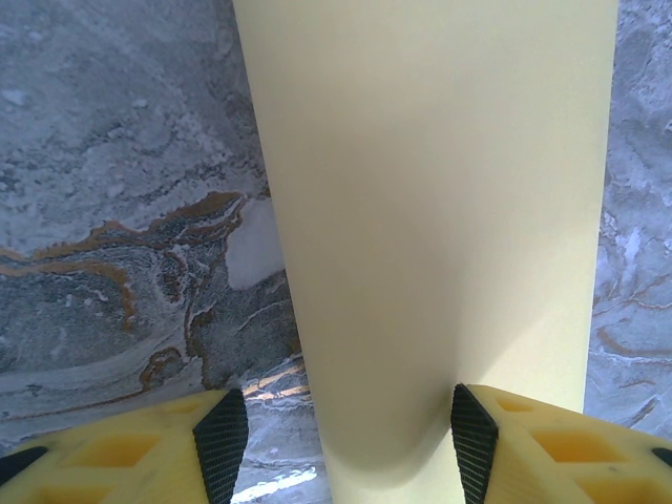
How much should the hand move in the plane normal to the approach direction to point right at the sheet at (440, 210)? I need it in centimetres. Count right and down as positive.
[2.0, -4.1]
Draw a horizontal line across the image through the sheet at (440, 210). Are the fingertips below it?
yes
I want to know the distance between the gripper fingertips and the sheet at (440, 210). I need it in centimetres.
4.9
